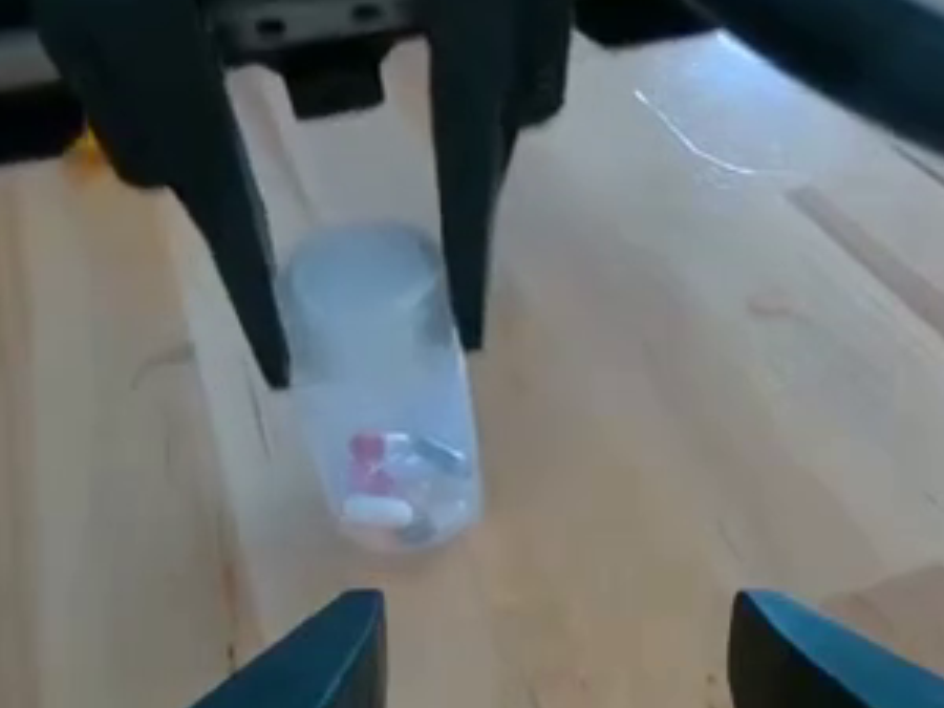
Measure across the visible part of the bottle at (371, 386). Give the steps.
Actual size ~ 3.4 cm
Edge pixels: (294, 398), (466, 373)
Size in the image = sqrt((466 - 294)**2 + (398 - 373)**2) = 174 px
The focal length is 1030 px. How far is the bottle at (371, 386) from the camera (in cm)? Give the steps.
Distance = focal length * actual size / size in the image = 1030 * 3.4 / 174 = 20.1 cm
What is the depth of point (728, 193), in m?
0.318
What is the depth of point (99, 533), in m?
0.240
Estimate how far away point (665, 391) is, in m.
0.257
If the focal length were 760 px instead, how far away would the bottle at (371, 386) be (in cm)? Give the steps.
Distance = focal length * actual size / size in the image = 760 * 3.4 / 174 = 14.9 cm
